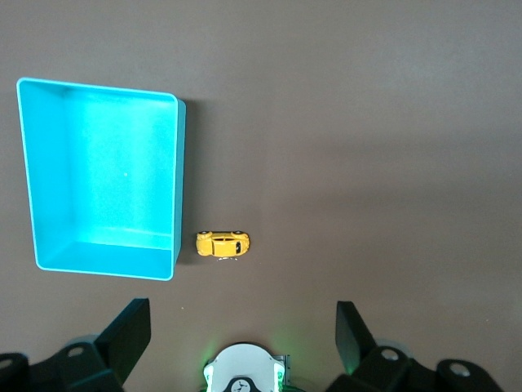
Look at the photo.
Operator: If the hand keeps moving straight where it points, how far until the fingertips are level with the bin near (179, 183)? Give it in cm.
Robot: Roughly 41.2 cm
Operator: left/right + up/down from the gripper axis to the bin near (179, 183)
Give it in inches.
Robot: Left by 5.6 in, up by 2.2 in
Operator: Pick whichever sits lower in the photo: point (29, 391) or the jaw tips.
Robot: Point (29, 391)
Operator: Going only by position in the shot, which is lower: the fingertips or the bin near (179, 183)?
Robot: The fingertips
